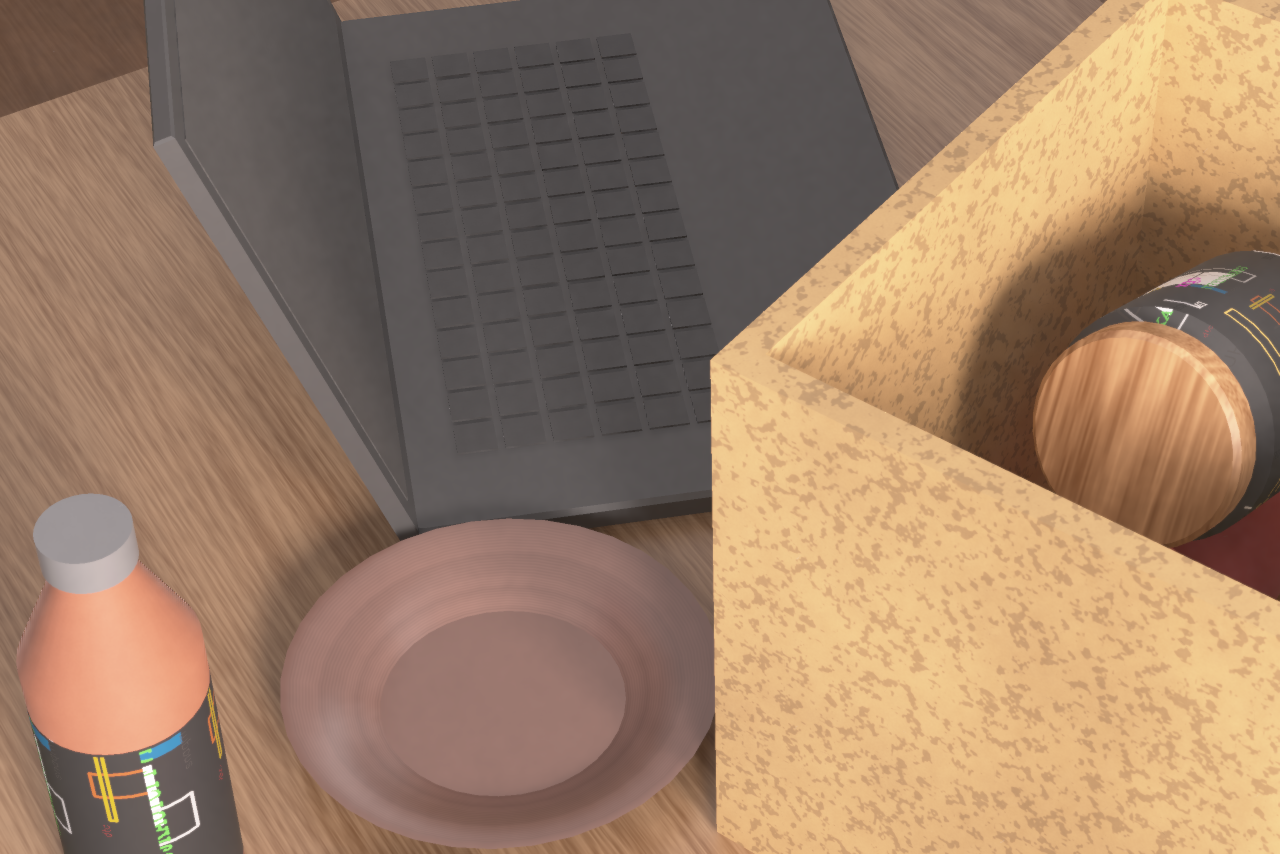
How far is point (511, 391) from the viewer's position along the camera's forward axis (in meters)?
1.16

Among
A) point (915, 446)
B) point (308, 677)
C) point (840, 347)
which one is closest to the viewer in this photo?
point (915, 446)

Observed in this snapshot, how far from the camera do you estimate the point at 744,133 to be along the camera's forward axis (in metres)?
1.28

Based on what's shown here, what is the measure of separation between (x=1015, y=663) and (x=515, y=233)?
0.44 m

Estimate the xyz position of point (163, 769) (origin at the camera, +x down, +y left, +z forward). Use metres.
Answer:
(0.108, 0.150, 0.917)

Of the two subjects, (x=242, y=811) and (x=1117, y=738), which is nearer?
(x=1117, y=738)

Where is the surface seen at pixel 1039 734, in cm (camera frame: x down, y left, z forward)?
(9.1, -11.9, 86.2)

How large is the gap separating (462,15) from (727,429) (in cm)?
52.5

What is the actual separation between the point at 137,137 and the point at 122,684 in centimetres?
47.1

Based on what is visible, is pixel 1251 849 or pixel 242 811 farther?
pixel 242 811

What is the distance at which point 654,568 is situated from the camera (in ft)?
3.54

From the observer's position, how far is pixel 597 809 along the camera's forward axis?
99.8cm

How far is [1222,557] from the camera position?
39.08 inches

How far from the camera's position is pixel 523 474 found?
1.12m

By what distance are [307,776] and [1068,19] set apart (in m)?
0.55

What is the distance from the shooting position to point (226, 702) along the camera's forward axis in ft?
3.48

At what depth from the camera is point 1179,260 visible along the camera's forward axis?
106.6 cm

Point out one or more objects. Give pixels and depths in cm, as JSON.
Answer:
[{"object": "plate", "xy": [500, 683], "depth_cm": 105.7}, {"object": "bottle", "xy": [121, 695], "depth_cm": 89.2}]
